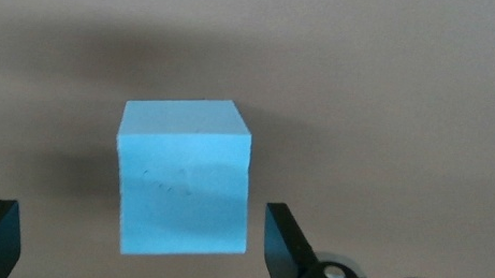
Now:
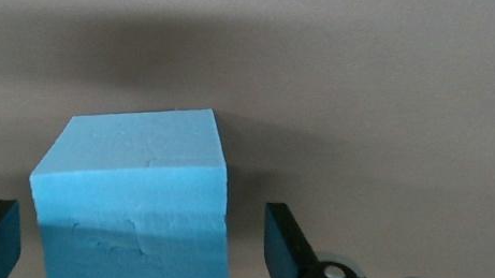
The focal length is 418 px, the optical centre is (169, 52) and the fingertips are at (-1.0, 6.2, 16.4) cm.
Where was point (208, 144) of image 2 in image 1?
[235, 122]
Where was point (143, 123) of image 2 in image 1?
[183, 107]
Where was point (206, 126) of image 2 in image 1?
[230, 111]
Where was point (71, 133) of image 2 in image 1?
[133, 111]
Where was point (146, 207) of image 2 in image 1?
[195, 161]
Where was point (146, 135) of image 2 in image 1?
[189, 115]
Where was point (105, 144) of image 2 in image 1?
[162, 119]
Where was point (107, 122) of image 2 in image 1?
[157, 106]
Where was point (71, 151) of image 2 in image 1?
[140, 122]
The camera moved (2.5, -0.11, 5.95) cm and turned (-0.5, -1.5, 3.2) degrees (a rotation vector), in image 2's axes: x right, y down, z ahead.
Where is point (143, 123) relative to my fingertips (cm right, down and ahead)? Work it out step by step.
Match in image 1: (183, 107)
Lens distortion: small
Without the rotation = (183, 107) rotated by (0.5, 1.5, -3.2) degrees = (197, 102)
Disparity in x = 197 - 143 = 54 px
Pixels from centre = 197 - 169 = 28 px
Depth = (focal length * move right - pixels from centre * move ahead) / disparity = (418 * 2.5 - 28 * 5.95) / 54 = (1045 - 166.6) / 54 = 878.4 / 54 = 16.3 cm
Right of the camera = (x - centre x) * depth / focal length = (143 - 169) * 16.3 / 418 = -1.0 cm
Down from the camera = (y - centre y) * depth / focal length = (123 - 52) * 16.3 / 418 = 2.8 cm
From the fingertips = (right, down, depth) - fingertips = (-1.0, 2.8, 16.3) - (-1.0, 6.2, 16.4) = (0.0, -3.4, -0.1) cm
Between the fingers? no
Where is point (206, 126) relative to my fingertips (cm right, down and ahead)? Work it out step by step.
Match in image 1: (230, 111)
Lens distortion: small
Without the rotation = (230, 111) rotated by (0.5, 1.5, -3.2) degrees = (244, 104)
Disparity in x = 244 - 206 = 38 px
Pixels from centre = 244 - 169 = 75 px
Depth = (focal length * move right - pixels from centre * move ahead) / disparity = (418 * 2.5 - 75 * 5.95) / 38 = (1045 - 446.25) / 38 = 598.75 / 38 = 15.8 cm
Right of the camera = (x - centre x) * depth / focal length = (206 - 169) * 15.8 / 418 = 1.4 cm
Down from the camera = (y - centre y) * depth / focal length = (126 - 52) * 15.8 / 418 = 2.8 cm
From the fingertips = (right, down, depth) - fingertips = (1.4, 2.8, 15.8) - (-1.0, 6.2, 16.4) = (2.4, -3.4, -0.6) cm
Between the fingers? no
